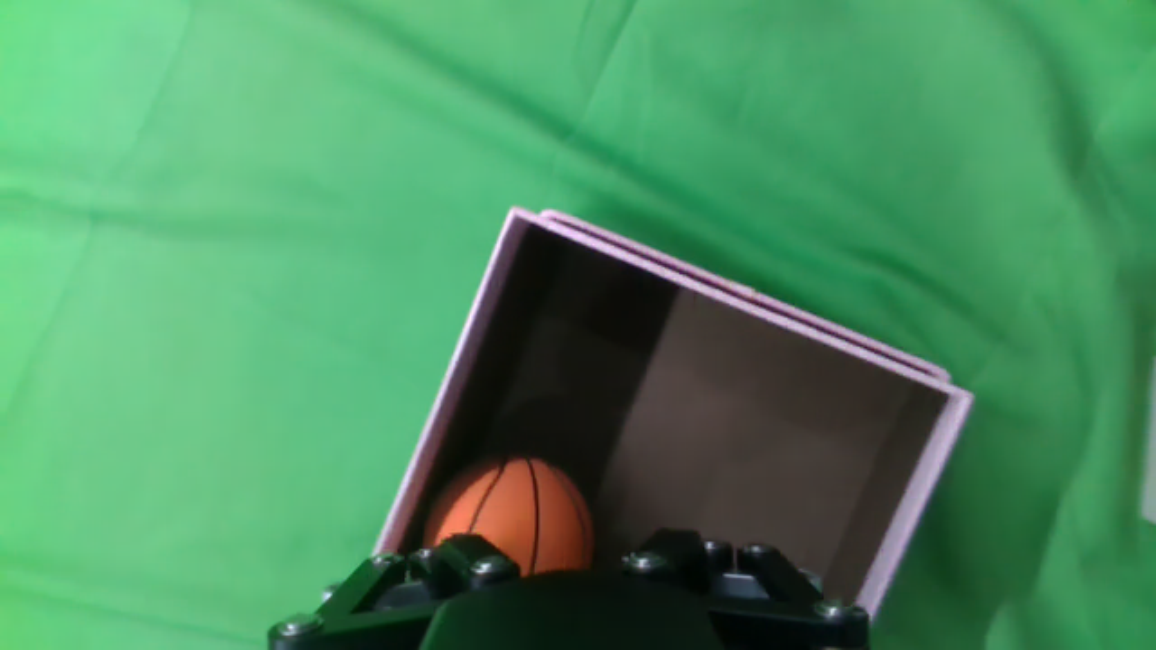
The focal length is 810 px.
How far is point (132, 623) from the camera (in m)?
0.35
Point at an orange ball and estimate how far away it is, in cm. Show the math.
Position in the image: (512, 502)
Endpoints: (430, 517), (589, 517)
Size in pixels = 589 - 430 = 159 px
True size ≈ 5.4 cm
Distance = focal length * true size / size in pixels = 810 * 5.4 / 159 = 27.5 cm
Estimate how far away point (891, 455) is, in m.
0.29
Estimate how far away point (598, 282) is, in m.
0.32
